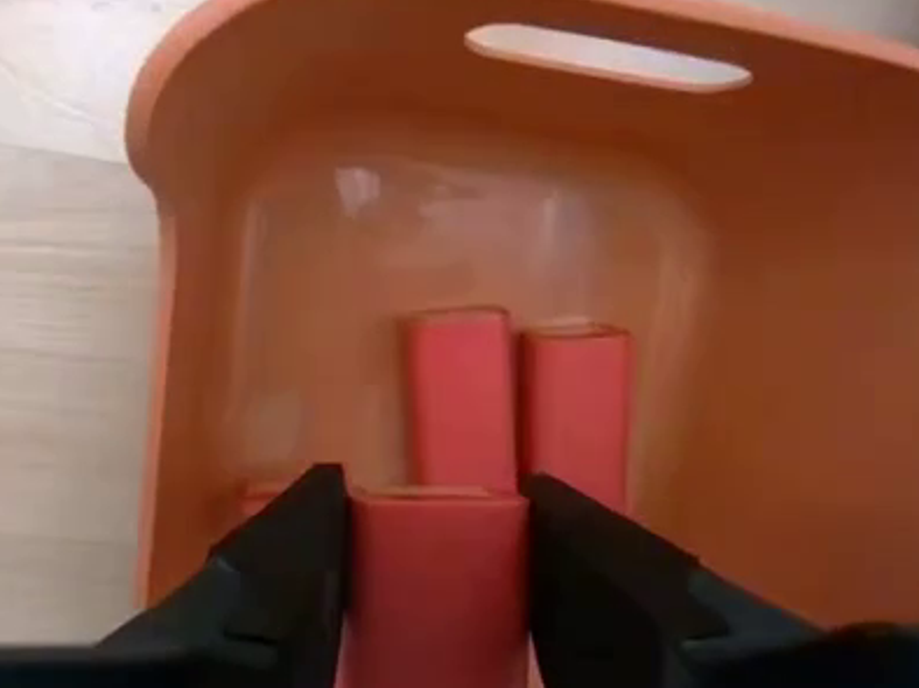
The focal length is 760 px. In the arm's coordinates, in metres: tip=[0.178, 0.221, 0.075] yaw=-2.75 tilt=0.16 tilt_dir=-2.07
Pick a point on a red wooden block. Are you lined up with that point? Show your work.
Red wooden block: at (437, 605)
Spot straight below the gripper: (429, 491)
Error right in the picture ~ -0.004 m
Error up in the picture ~ -0.006 m
Picture right, in the arm's axes = (cos(yaw), sin(yaw)) = (cos(-2.75), sin(-2.75)) = (-0.924, -0.382)
Picture up, in the arm's axes = (-sin(yaw), cos(yaw)) = (0.382, -0.924)
Move = error right * picture right + error up * picture up = -0.004 * (-0.924, -0.382) + (-0.006) * (0.382, -0.924) = (0.001, 0.007) m
Target = tip + move = (0.178, 0.221) + (0.001, 0.007) = (0.179, 0.228) m
Length of the move = sqrt(0.001**2 + 0.007**2) = 0.007 m
Lined up (within 0.02 m)? 0.007 < 0.02, so yes
